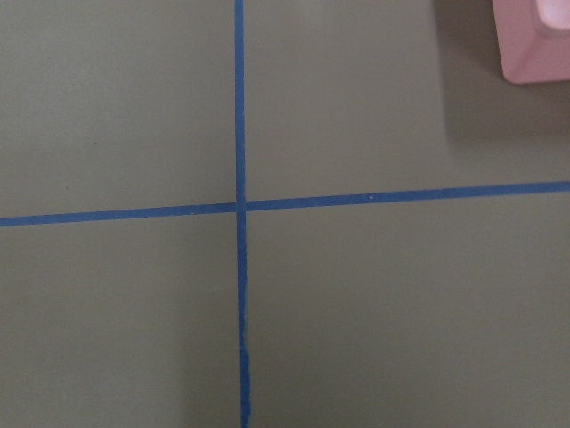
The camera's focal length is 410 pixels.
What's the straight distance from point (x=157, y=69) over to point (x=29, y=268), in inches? 10.0in
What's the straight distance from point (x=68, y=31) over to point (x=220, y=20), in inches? 6.9in
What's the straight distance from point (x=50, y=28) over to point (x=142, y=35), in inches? 4.5in
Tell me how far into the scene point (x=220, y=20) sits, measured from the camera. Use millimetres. 409mm
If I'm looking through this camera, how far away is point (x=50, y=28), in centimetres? 45.0cm
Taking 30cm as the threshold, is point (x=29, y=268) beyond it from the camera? yes
